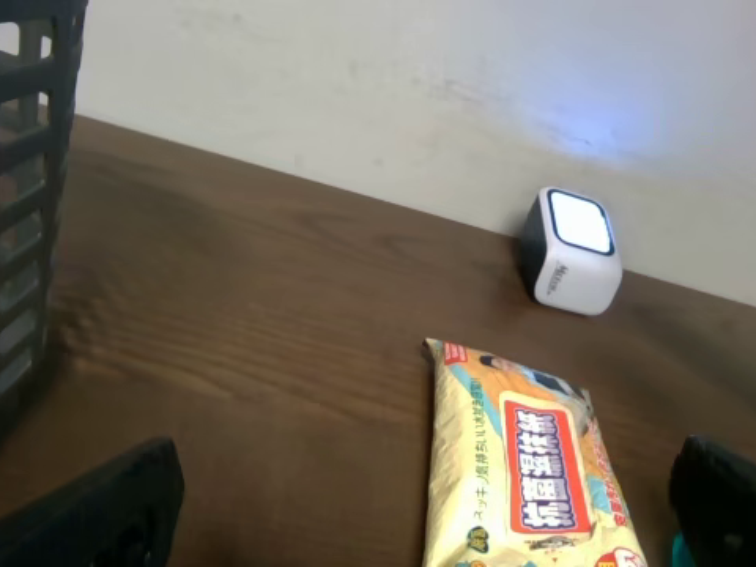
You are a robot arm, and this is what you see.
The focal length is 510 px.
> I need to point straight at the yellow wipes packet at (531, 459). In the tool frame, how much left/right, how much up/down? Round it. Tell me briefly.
Move 6 cm to the right and 14 cm down.
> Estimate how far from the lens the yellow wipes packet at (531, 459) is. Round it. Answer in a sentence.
In this image, the depth of the yellow wipes packet at (531, 459) is roughly 28 cm.
